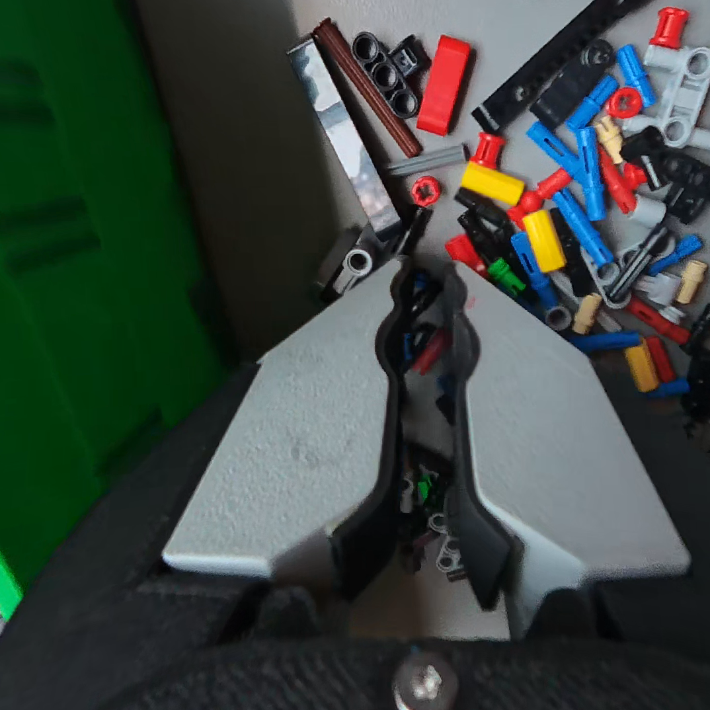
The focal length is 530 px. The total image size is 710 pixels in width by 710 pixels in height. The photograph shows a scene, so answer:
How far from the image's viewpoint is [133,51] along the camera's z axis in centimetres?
13.9

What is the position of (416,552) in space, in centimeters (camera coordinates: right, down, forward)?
(2.5, 6.9, 19.4)

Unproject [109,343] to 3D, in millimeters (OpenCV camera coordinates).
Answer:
(-46, -3, 114)

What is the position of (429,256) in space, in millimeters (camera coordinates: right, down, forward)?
(24, -30, 153)

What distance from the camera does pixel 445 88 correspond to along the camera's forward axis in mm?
128

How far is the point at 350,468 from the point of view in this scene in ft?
0.258

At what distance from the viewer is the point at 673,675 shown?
0.049 metres

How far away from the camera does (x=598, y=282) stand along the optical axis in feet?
0.459

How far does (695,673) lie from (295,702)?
39 millimetres

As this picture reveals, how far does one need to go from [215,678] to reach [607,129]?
0.138 meters

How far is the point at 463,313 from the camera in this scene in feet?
0.349

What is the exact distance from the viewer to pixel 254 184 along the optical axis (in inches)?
6.14

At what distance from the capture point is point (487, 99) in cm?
12.6

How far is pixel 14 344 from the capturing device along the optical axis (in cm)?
8.9
